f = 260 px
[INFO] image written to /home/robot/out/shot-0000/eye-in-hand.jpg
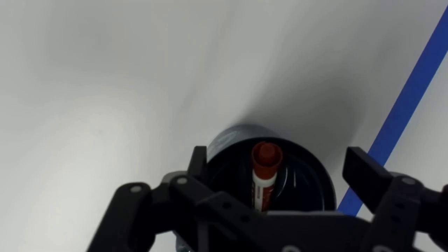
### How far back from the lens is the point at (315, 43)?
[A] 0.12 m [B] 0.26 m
B

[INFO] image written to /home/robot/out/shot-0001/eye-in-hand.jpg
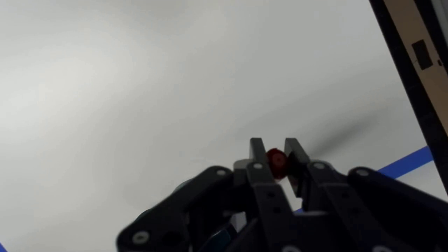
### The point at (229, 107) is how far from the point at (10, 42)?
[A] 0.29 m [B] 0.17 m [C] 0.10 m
A

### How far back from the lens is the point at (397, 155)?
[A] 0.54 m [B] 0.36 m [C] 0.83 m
B

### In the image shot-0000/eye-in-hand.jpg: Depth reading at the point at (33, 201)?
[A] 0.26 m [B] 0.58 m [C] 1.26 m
A

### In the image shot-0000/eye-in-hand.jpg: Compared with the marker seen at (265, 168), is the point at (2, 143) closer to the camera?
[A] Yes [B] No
B

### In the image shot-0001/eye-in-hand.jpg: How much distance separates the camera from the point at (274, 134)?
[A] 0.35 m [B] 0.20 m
A

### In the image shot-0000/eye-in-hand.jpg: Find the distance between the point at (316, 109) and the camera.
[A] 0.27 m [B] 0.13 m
A

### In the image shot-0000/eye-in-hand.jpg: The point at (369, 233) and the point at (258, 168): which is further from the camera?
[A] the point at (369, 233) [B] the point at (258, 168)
B

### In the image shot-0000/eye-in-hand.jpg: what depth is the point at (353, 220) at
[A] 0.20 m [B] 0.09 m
B

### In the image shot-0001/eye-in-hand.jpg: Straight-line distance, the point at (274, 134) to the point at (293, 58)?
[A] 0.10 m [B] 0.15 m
A

